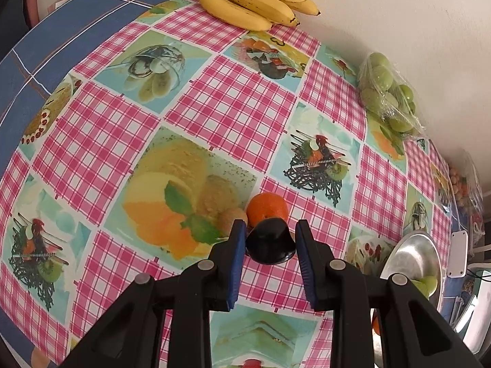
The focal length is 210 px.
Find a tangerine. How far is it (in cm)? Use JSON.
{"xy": [266, 205], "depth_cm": 17.9}
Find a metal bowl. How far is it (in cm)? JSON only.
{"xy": [414, 257], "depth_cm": 27.7}
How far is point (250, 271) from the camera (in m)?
0.18
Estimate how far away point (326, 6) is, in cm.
30.1
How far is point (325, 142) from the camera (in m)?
0.27
